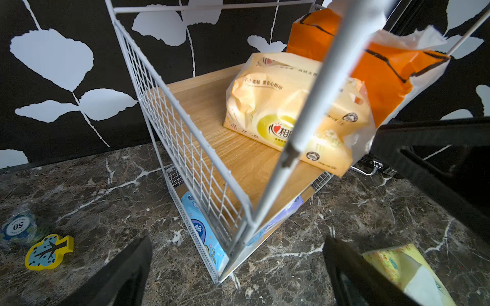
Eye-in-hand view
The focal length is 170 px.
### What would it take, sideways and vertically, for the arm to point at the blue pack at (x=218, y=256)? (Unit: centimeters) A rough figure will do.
4 left; 19 down

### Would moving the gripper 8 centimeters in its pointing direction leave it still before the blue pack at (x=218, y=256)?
yep

